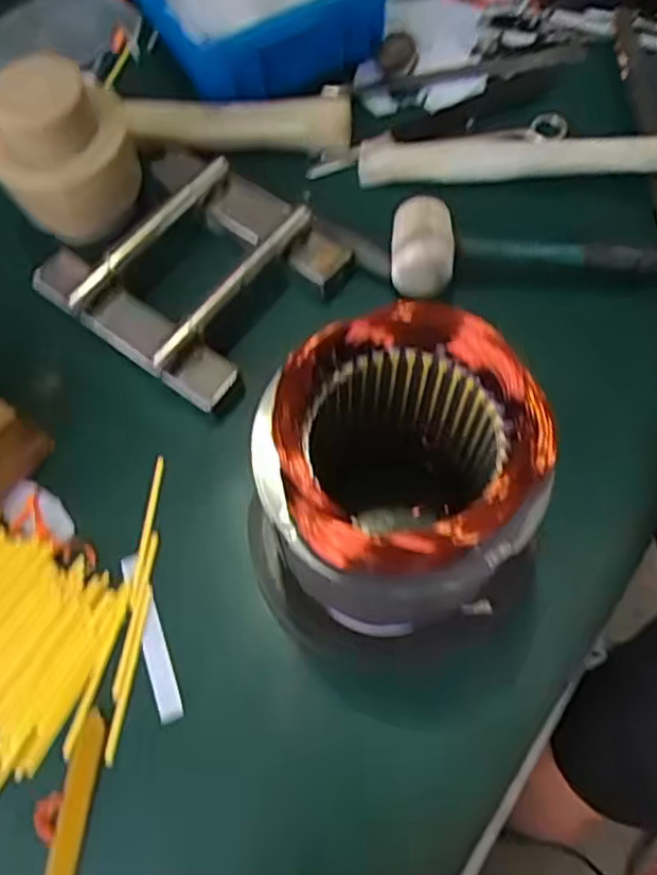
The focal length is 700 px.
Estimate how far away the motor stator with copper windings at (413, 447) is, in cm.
40.6
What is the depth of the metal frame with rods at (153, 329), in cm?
57.6
